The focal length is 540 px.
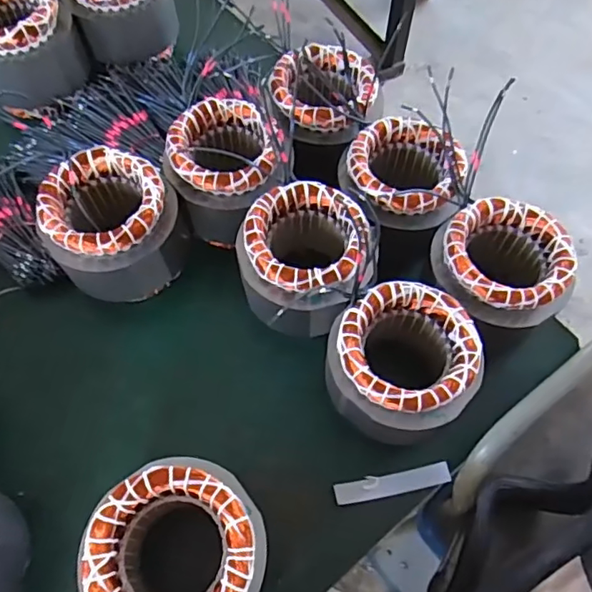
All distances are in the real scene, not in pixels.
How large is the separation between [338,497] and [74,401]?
319mm

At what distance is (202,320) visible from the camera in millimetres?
657

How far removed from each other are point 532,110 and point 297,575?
185.3 centimetres

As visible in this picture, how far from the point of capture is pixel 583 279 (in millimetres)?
1719

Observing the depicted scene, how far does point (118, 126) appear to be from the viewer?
742 mm

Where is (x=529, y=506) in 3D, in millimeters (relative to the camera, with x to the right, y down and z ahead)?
(284, 256, 661)

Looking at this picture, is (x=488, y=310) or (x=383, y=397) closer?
(x=383, y=397)

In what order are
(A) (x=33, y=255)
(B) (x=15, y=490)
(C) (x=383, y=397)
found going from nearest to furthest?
(C) (x=383, y=397) < (B) (x=15, y=490) < (A) (x=33, y=255)

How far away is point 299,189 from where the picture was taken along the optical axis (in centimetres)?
59.2

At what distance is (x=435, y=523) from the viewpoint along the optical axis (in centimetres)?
65.6

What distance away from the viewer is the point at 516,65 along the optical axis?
2.028 meters

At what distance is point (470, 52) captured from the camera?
6.892ft

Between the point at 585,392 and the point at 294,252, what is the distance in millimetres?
418

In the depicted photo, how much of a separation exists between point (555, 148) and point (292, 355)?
1584 millimetres

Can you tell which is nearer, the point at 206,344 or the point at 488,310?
the point at 488,310

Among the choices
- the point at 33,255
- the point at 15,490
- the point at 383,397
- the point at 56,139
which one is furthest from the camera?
the point at 56,139

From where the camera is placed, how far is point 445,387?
49.0 centimetres

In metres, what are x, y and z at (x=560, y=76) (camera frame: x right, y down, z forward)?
(0.956, -0.793, 1.965)

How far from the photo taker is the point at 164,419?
607 millimetres

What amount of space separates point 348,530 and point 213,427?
0.591ft

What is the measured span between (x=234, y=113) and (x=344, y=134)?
0.452ft

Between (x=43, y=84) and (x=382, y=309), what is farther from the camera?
(x=43, y=84)

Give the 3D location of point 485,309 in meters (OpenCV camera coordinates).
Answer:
(0.201, 0.015, 0.576)
